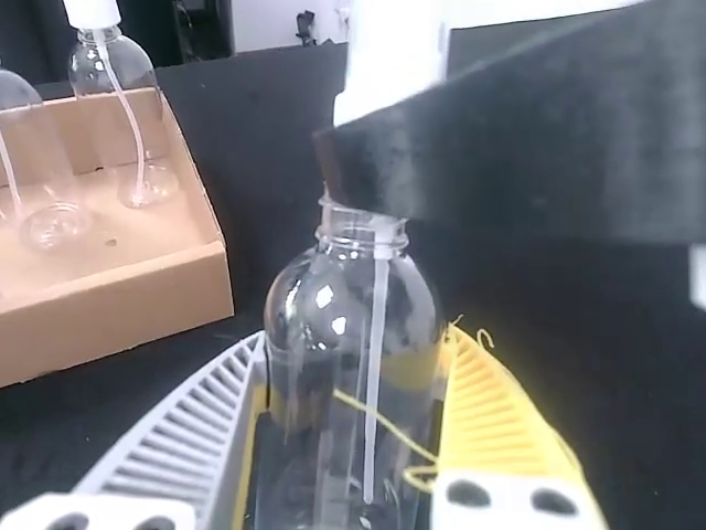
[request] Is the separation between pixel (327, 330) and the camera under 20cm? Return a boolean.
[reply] True
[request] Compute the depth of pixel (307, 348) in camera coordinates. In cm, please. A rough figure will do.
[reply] Its depth is about 11cm.
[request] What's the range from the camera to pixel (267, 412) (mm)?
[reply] Roughly 114mm from the viewpoint.
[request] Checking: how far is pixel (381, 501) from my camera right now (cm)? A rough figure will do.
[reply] Estimated at 11cm.
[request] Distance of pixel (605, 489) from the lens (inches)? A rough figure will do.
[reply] Somewhere near 9in.
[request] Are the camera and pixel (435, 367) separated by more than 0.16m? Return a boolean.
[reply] False
